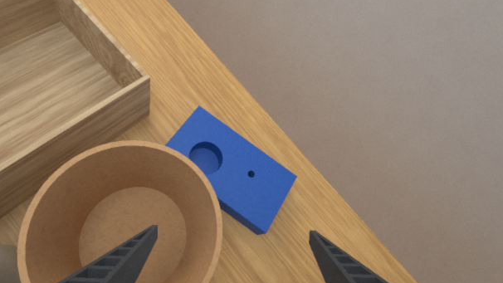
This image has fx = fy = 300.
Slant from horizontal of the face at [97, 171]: 84 deg
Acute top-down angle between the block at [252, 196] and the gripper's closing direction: 31 deg
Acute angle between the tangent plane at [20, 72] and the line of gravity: 90 deg
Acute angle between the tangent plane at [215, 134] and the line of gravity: 90 deg
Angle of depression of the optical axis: 63 deg
